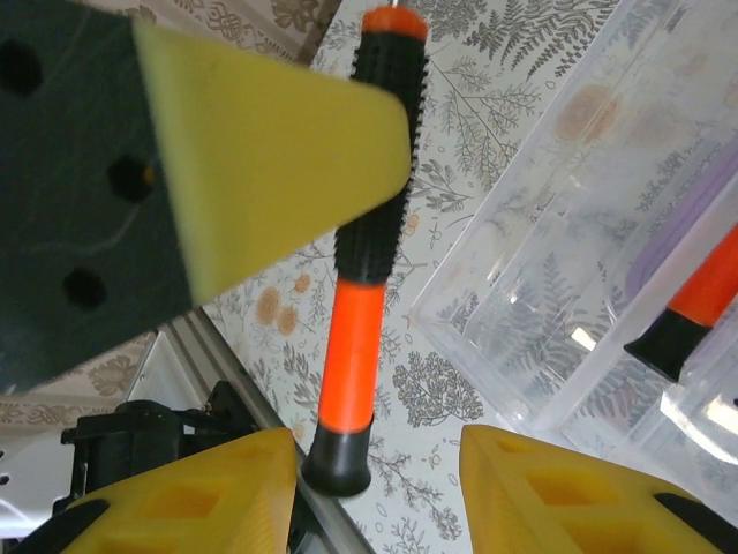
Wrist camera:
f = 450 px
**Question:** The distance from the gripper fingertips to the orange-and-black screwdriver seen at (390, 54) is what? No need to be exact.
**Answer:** about 7cm

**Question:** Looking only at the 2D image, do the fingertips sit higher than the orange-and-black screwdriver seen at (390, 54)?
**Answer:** no

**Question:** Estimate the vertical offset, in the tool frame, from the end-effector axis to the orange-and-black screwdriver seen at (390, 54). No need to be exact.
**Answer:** up by 7cm

